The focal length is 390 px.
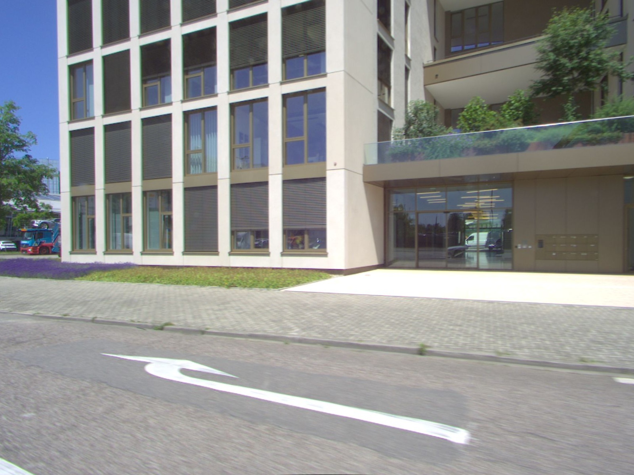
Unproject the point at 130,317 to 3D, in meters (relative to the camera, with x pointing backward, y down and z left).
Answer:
(-8.34, 1.65, 3.98)

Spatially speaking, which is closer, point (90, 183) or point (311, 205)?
point (311, 205)

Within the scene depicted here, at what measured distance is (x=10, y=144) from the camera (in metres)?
29.1

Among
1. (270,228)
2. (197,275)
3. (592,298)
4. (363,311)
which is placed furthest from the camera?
(270,228)

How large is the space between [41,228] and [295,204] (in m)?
40.9

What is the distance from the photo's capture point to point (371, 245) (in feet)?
58.1

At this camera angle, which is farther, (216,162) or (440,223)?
(440,223)

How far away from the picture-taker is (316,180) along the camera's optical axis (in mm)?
16213

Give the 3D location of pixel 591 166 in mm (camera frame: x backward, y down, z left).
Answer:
(-13599, -2426, -9665)

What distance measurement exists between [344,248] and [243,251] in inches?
189

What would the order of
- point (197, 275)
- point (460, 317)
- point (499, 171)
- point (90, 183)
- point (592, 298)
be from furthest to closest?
point (90, 183), point (499, 171), point (197, 275), point (592, 298), point (460, 317)

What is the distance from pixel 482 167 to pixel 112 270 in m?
15.9

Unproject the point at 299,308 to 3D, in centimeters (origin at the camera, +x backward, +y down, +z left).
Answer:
(-891, 158, 39)

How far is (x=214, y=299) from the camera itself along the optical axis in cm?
1022

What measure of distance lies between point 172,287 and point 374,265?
926 cm

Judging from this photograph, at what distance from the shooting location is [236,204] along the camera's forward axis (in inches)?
702

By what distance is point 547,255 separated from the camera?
1616 cm

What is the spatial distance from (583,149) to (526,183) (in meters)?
2.95

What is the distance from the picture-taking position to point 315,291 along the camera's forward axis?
448 inches

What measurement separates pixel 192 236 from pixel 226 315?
11330 mm

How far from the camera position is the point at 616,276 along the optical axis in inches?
565

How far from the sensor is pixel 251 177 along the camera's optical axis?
17.3m

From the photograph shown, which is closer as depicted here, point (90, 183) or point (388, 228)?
point (388, 228)
